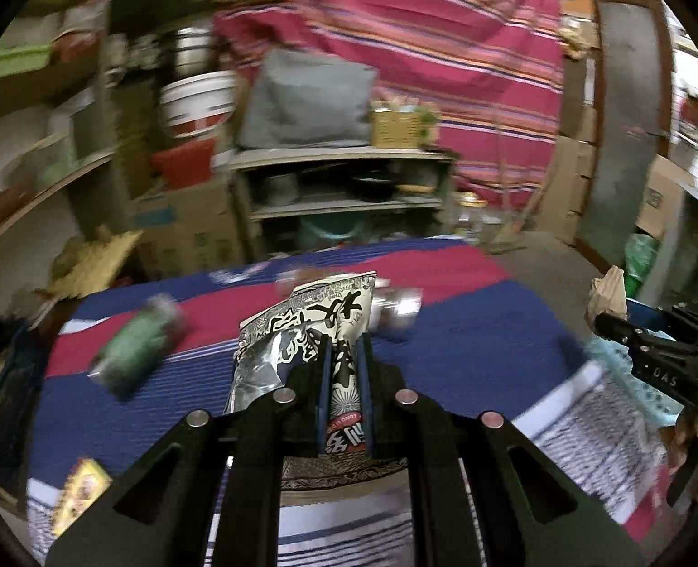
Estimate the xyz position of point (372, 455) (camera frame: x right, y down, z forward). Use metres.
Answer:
(0.006, 0.046, 0.065)

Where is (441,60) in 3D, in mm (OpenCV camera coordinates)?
(432, -1014, 921)

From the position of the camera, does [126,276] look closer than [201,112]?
Yes

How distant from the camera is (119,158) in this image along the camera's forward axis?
0.55 m

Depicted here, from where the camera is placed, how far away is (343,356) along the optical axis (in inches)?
4.47

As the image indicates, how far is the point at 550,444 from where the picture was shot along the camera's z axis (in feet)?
0.57

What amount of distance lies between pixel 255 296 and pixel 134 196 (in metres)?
0.72

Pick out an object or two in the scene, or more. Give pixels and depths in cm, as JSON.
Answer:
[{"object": "bench", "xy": [457, 348], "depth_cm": 27.6}, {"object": "green jar", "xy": [136, 343], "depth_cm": 22.4}, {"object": "black-and-white snack wrapper", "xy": [308, 334], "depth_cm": 12.3}]

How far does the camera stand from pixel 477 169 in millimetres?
1287

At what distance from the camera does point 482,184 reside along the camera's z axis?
133.1 centimetres

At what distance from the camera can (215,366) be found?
0.861 feet

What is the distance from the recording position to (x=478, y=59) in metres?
0.92

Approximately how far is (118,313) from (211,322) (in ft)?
0.53

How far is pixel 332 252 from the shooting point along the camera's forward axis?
40.6cm

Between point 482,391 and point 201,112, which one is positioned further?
point 201,112

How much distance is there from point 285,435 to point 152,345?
0.853 ft

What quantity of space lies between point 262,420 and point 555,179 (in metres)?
2.02
